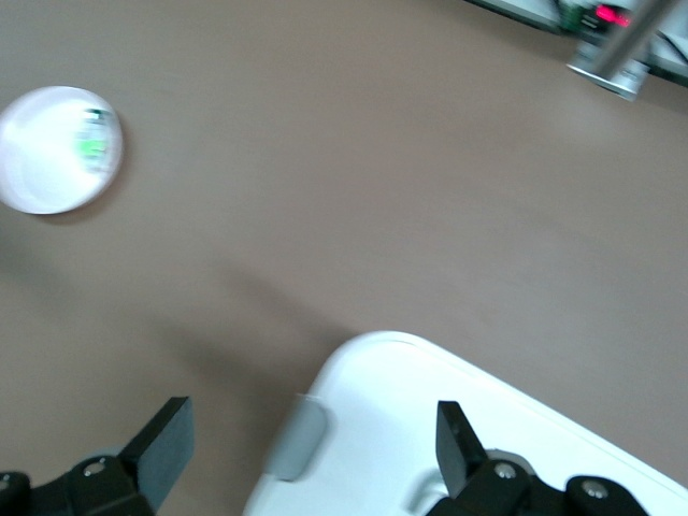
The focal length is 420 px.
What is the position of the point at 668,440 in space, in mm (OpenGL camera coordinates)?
(347, -195, -445)

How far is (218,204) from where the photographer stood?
1.815 feet

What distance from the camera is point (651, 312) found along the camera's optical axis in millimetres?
469

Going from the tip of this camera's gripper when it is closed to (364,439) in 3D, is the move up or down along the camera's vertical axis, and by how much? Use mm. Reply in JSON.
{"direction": "down", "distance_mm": 83}

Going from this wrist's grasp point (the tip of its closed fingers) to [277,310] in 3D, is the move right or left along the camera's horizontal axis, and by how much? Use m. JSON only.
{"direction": "left", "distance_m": 0.075}

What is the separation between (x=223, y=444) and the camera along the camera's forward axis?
0.497 m

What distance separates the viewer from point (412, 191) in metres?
0.526

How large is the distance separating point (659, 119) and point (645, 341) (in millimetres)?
271

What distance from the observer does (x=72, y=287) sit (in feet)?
1.823

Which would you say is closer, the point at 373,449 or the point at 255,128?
the point at 373,449

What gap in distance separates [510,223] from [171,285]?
43.6cm

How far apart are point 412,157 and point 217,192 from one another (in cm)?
26.1

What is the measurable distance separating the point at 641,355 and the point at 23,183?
0.831m

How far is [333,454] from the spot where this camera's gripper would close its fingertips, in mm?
191

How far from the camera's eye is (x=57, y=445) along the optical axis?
0.519m

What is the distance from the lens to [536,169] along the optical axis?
0.513 metres

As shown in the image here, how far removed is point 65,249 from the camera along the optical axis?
0.566m

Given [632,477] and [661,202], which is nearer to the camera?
[632,477]

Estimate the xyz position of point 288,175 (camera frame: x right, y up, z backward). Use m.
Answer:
(-0.076, 0.111, -0.549)

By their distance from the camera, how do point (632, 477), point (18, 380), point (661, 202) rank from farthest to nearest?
1. point (18, 380)
2. point (661, 202)
3. point (632, 477)

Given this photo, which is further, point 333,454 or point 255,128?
point 255,128

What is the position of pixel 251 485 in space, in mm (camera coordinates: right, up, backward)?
(-112, -266, -486)

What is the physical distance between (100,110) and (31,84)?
13.9cm

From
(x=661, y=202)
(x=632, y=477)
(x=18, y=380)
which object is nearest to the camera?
(x=632, y=477)

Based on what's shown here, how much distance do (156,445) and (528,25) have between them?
0.636 metres

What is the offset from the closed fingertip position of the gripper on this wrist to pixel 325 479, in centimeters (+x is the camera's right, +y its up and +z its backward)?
(-0.6, -11.4, -16.3)

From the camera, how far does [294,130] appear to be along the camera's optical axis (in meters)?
0.560
